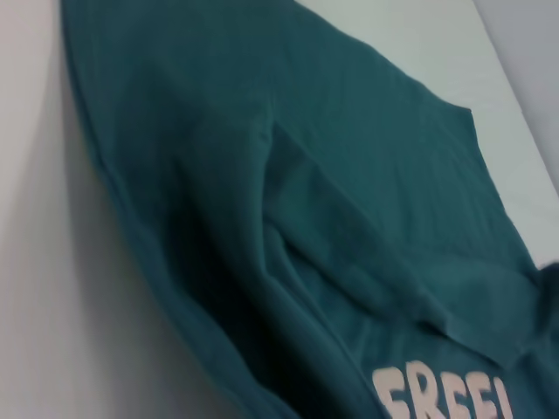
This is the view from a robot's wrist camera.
How far is the point at (37, 344) from me, looking through this camera? Answer in a sentence.
The camera is 19.9 centimetres from the point at (37, 344).
How far is the point at (89, 82) away from the point at (395, 56)? Tell me briefly.
Around 40.2 centimetres, point to point.
Need depth of the point at (449, 263) from the camera. Tell me briefly.
About 44.7 centimetres.
How far into the scene is the point at (89, 82), counting from the camera? Tell me briefly.
26.9 centimetres from the camera.
Which sits closer to the camera, the point at (60, 236) or the point at (35, 28), in this frame? Answer in a sentence.
The point at (60, 236) is nearer the lens.
Give me the range from the camera to the point at (486, 143). Tell me briefly.
68.2 centimetres or so.
Please compute the straight-line distance between the point at (37, 344) and the point at (35, 28). Tell me briefly.
About 15.4 centimetres apart.
